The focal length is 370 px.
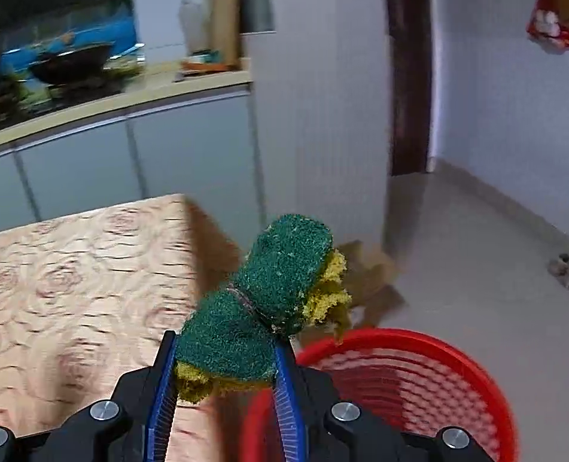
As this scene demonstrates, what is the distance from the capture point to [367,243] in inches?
47.27

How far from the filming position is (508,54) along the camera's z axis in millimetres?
1492

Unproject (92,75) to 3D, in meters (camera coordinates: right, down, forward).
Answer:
(-0.658, -0.569, 1.098)

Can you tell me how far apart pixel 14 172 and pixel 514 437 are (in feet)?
4.059

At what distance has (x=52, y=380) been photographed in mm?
250

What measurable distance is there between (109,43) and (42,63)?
0.239m

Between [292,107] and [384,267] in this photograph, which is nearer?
[292,107]

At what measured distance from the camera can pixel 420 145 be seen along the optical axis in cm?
223.0

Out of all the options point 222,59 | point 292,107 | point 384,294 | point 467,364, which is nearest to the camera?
point 467,364

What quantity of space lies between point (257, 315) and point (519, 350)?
51.57 inches

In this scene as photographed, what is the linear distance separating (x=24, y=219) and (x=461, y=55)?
228.1cm

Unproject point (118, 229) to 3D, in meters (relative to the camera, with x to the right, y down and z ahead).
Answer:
(-0.227, -0.004, 0.469)

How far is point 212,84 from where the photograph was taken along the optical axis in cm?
103.0

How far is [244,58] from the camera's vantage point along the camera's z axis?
3.421 feet

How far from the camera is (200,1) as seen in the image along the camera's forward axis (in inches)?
52.82

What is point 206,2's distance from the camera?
134.6 cm

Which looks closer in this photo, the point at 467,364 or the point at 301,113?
the point at 467,364

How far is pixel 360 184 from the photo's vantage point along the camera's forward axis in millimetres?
1070

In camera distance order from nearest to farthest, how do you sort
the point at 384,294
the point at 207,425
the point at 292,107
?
the point at 207,425 < the point at 292,107 < the point at 384,294

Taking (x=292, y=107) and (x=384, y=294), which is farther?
(x=384, y=294)

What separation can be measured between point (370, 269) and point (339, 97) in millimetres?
491

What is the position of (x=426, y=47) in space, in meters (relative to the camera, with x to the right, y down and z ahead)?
(0.894, -1.097, 1.910)

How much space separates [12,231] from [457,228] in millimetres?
1790
